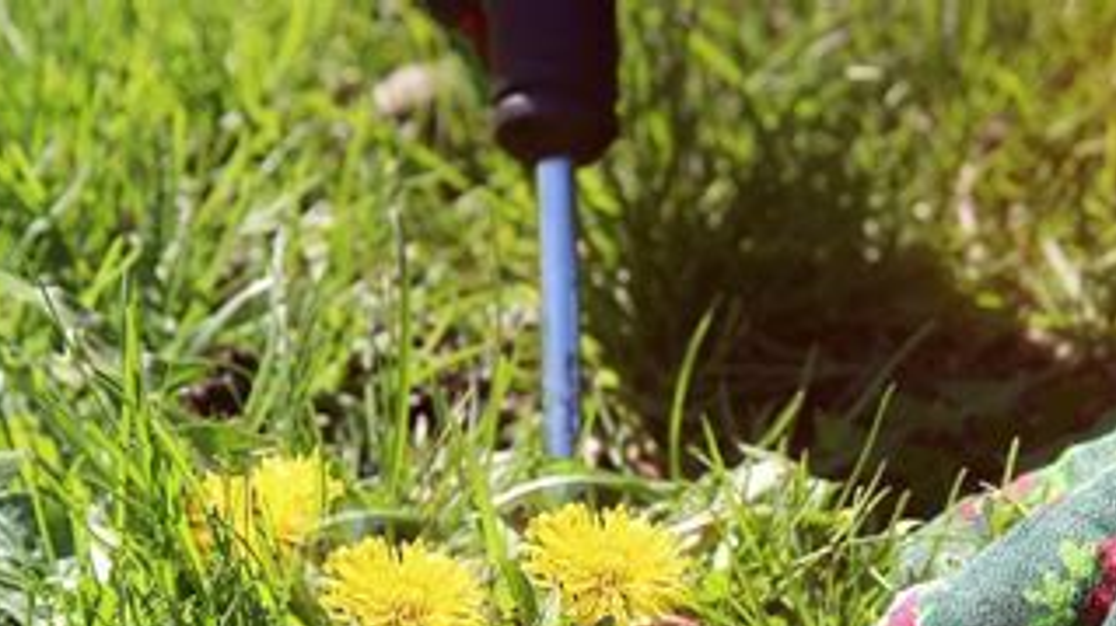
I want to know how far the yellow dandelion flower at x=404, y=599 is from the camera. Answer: 68.8 centimeters
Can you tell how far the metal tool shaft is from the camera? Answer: 80.9 centimeters
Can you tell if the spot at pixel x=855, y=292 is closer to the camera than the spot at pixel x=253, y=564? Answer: no
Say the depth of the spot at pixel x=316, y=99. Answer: 94.2 centimeters
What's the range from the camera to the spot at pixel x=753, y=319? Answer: 90.5 centimeters
